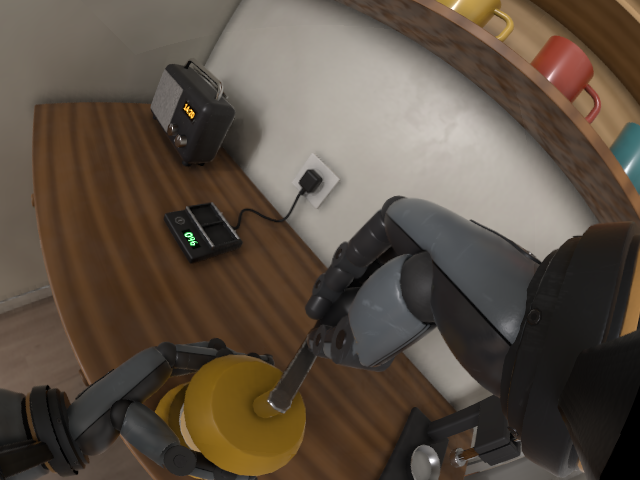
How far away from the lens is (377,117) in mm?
458

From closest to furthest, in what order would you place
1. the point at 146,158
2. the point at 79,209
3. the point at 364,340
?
the point at 364,340, the point at 79,209, the point at 146,158

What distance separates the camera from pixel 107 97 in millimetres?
502

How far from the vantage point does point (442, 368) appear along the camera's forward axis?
1.614 ft

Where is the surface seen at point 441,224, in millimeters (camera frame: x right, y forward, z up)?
(42, 87, 5)

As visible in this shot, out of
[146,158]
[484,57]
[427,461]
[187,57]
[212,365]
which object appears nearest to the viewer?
[212,365]

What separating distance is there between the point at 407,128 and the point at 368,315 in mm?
430

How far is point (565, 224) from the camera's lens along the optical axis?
32.3 centimetres

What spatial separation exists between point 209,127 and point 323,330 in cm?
47.8

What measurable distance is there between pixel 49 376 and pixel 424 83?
1439 mm

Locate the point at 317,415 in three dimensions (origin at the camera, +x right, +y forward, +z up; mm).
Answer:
(-3, 328, -245)

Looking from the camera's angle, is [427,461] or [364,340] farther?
[427,461]

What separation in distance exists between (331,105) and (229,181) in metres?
0.279

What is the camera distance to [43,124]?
0.323 m

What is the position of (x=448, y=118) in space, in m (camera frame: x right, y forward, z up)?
(0.216, 0.394, 0.204)

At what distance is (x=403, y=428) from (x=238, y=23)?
3.309ft

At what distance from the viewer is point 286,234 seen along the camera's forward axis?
0.578 metres

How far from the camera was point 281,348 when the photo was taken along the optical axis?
0.378 metres

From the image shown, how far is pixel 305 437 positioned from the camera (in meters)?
0.294

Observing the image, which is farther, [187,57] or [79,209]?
[187,57]

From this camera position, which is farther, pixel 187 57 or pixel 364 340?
pixel 187 57

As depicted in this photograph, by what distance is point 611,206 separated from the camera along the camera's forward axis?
204mm

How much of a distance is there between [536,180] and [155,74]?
0.912 m
